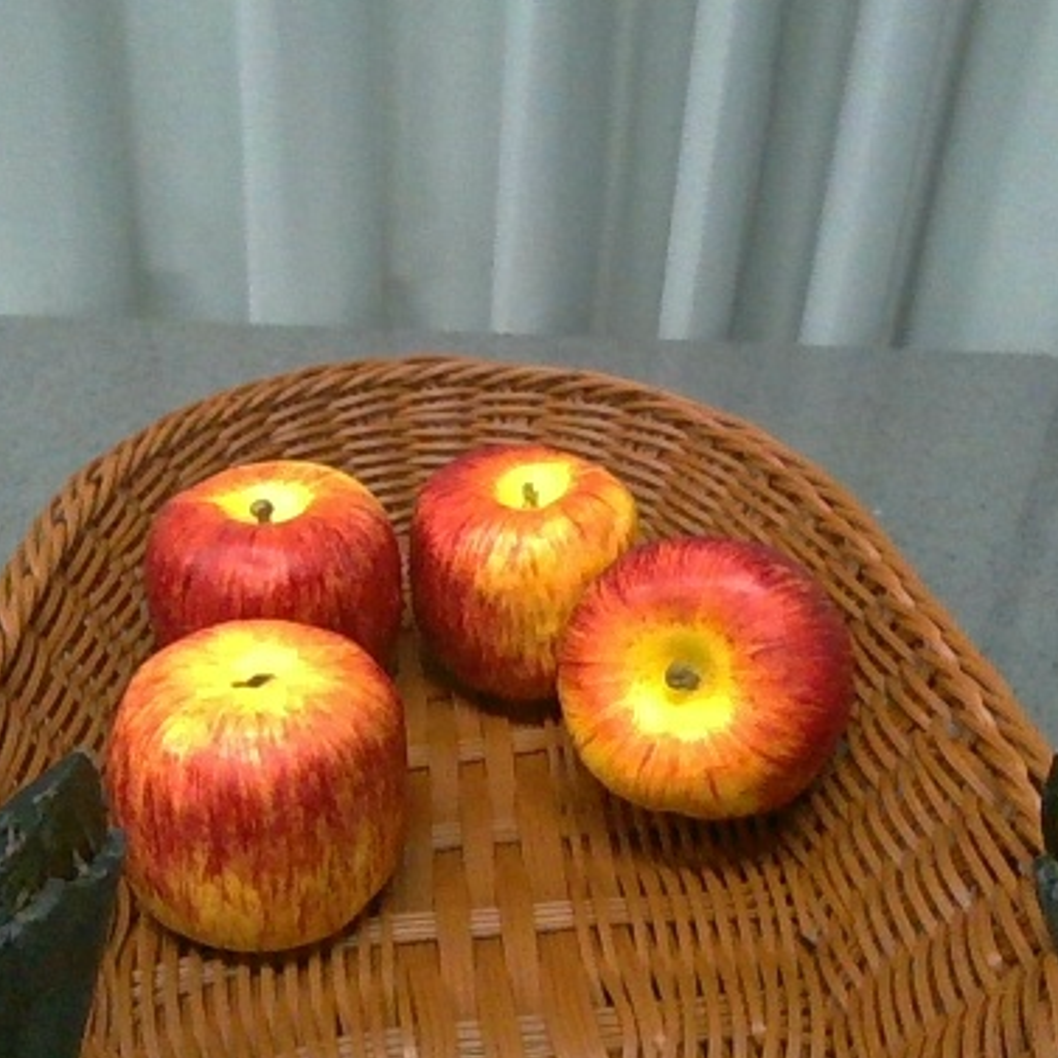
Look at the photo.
1. After a quarter turn to the left, which edge would the streaked apple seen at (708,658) be closer to, the top or bottom?
Options: top | bottom
top
2. Pushing the streaked apple from its right side in the image, would it travel toward the edge or the middle of the photo?
Options: the middle | the edge
the middle
